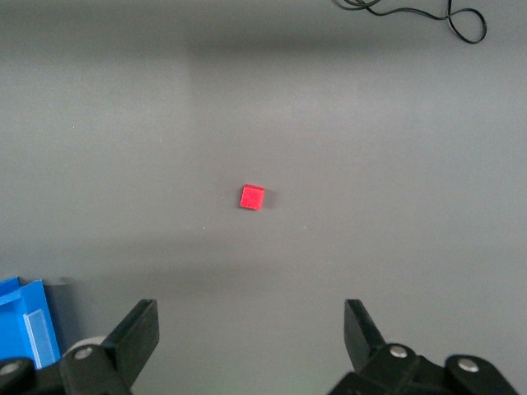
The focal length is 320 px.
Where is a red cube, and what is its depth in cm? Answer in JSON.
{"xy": [253, 193], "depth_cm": 58.2}
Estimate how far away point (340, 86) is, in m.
0.568
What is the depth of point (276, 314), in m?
0.633
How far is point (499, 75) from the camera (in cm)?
57.3
